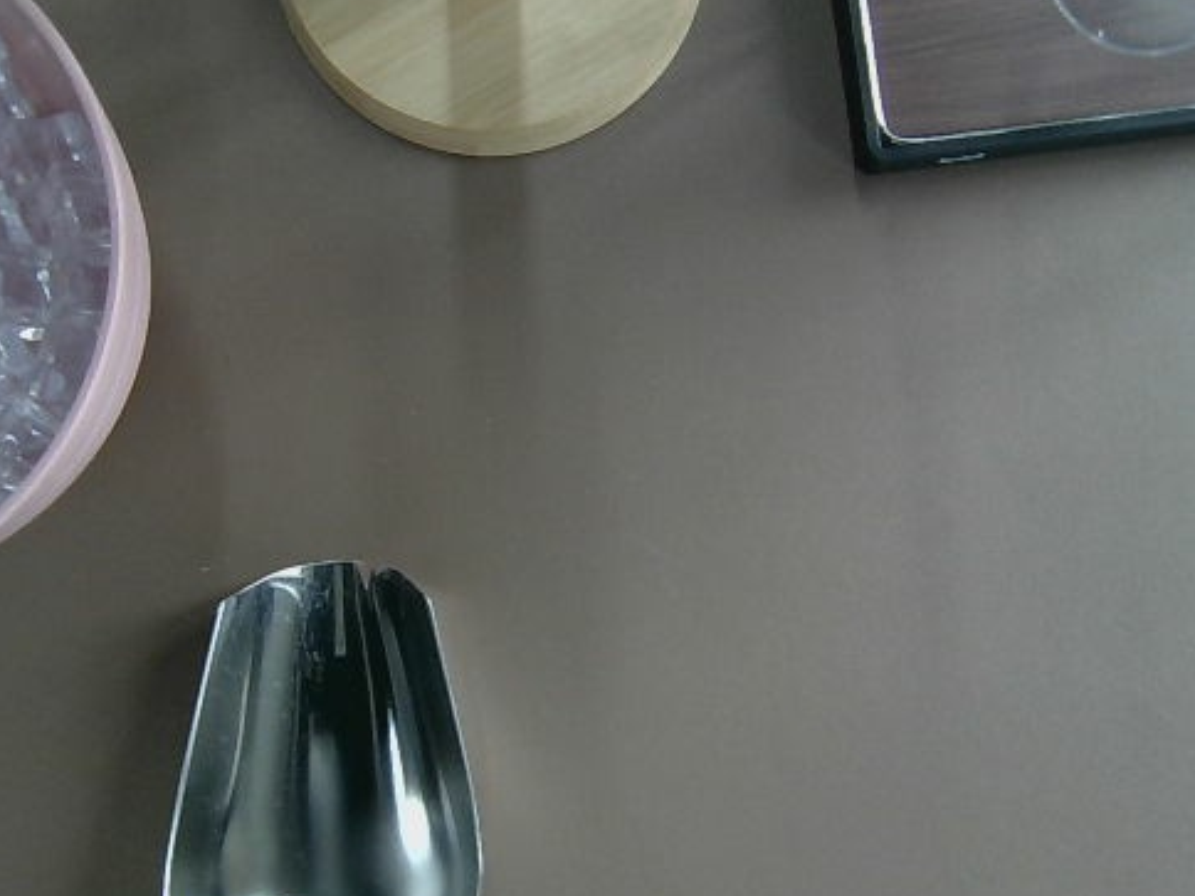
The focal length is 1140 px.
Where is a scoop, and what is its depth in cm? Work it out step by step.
Location: (324, 840)
Edge pixels: (179, 798), (478, 848)
Size in the image = √((478 − 179)² + (848 − 798)²) = 303 px
Physical size ≈ 9.4 cm
Distance = focal length × physical size ÷ size in the image = 1140 × 9.4 ÷ 303 = 35.4 cm
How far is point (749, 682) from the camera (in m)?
0.385
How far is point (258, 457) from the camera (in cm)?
38.8
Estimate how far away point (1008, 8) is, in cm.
39.0
